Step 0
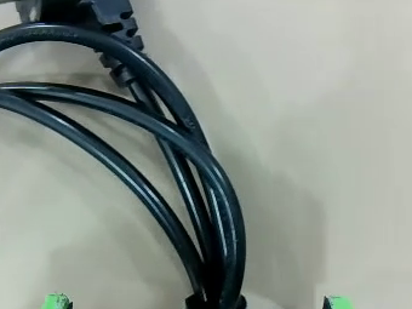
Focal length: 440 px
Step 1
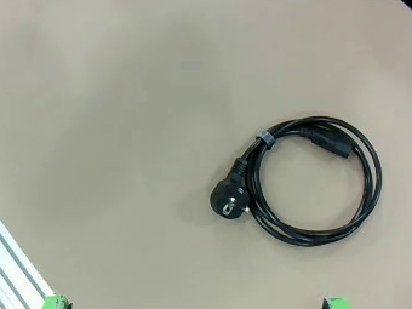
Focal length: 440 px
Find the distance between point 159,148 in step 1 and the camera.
48.8 centimeters.
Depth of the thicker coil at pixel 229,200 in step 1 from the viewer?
43.4 centimeters.
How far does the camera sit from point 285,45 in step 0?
14.9 centimeters.
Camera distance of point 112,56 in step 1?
52.8 centimeters.
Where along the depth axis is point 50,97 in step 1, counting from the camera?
50.8 centimeters.
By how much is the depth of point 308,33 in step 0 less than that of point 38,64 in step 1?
37.4 centimeters.
